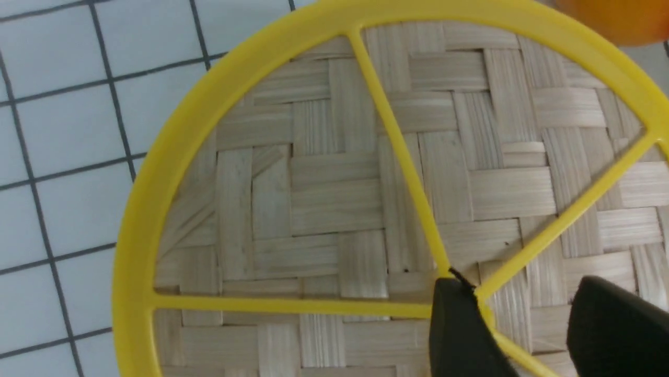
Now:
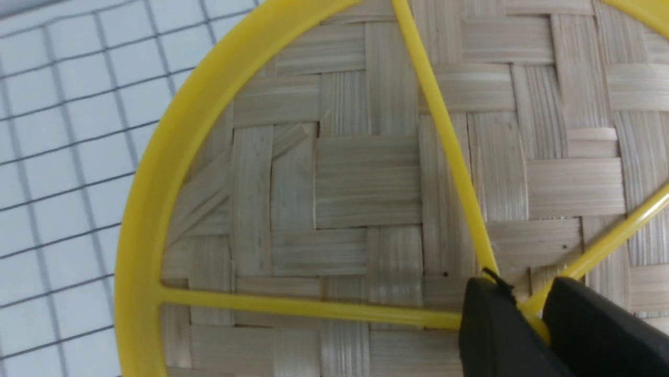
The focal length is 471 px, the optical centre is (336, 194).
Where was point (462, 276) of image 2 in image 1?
moved
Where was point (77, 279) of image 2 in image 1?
out of view
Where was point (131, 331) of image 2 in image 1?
moved
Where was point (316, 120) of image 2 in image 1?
moved
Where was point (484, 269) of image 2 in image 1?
moved
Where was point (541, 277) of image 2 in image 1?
moved
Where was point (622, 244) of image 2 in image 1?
moved
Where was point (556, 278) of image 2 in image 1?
on the gripper
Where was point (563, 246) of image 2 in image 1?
moved
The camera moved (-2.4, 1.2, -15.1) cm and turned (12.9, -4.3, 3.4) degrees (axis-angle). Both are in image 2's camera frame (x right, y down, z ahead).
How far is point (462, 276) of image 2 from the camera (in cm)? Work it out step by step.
Same point in image 1: it moved, so can't triangulate
Depth by eye ≈ 12.8 cm
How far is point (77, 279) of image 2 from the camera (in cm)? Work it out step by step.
Same point in image 1: out of view, so can't triangulate
Depth by eye ≈ 37.4 cm
